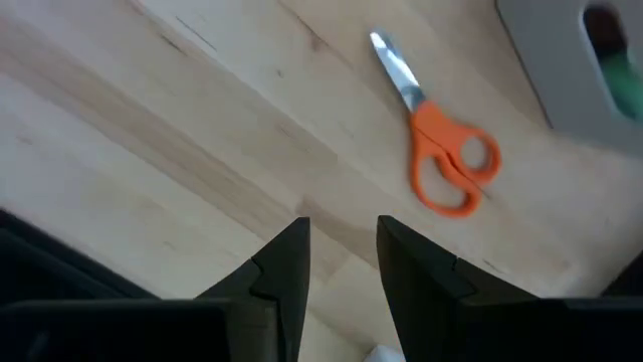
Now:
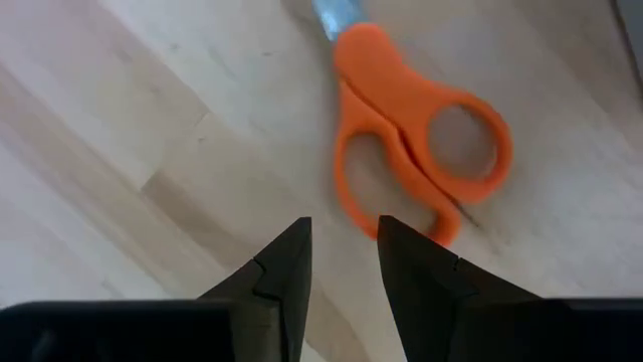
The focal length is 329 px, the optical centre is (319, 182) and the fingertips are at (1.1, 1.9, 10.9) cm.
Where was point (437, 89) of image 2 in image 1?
[465, 128]
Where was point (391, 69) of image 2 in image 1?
[443, 122]
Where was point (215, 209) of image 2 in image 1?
[341, 214]
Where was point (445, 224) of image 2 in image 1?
[474, 198]
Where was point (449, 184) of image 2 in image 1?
[472, 176]
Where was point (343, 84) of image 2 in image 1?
[419, 134]
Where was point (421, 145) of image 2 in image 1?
[457, 157]
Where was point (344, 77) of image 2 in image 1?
[419, 130]
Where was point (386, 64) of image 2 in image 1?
[440, 120]
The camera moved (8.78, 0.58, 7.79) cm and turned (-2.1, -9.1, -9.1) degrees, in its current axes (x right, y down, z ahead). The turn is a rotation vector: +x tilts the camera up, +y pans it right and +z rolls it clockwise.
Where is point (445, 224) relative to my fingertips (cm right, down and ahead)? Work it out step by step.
In image 1: (474, 198)
Lens distortion: small
Without the rotation = (474, 198) rotated by (2.1, 9.1, 9.1) degrees = (539, 218)
Parallax in x = 539 - 445 = 94 px
Pixels from centre = 539 - 319 = 220 px
Depth = (focal length * move right - pixels from centre * move ahead) / parallax = (329 * 8.78 - 220 * 7.79) / 94 = (2888.62 - 1713.8) / 94 = 1174.82 / 94 = 12.5 cm
Right of the camera = (x - centre x) * depth / focal length = (445 - 319) * 12.5 / 329 = 4.8 cm
Down from the camera = (y - centre y) * depth / focal length = (224 - 182) * 12.5 / 329 = 1.6 cm
From the fingertips = (right, down, depth) - fingertips = (4.8, 1.6, 12.5) - (1.1, 1.9, 10.9) = (3.7, -0.3, 1.6) cm
If I closed now, would that point be between the fingertips? no
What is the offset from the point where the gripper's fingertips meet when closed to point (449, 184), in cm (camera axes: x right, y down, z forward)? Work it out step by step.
In image 1: (472, 176)
Lens distortion: small
Without the rotation = (472, 176) rotated by (2.1, 9.1, 9.1) degrees = (541, 194)
Parallax in x = 541 - 449 = 92 px
Pixels from centre = 541 - 319 = 222 px
Depth = (focal length * move right - pixels from centre * move ahead) / parallax = (329 * 8.78 - 222 * 7.79) / 92 = (2888.62 - 1729.38) / 92 = 1159.24 / 92 = 12.6 cm
Right of the camera = (x - centre x) * depth / focal length = (449 - 319) * 12.6 / 329 = 5.0 cm
Down from the camera = (y - centre y) * depth / focal length = (184 - 182) * 12.6 / 329 = 0.1 cm
From the fingertips = (right, down, depth) - fingertips = (5.0, 0.1, 12.6) - (1.1, 1.9, 10.9) = (3.9, -1.8, 1.7) cm
If I closed now, would that point be between the fingertips? no
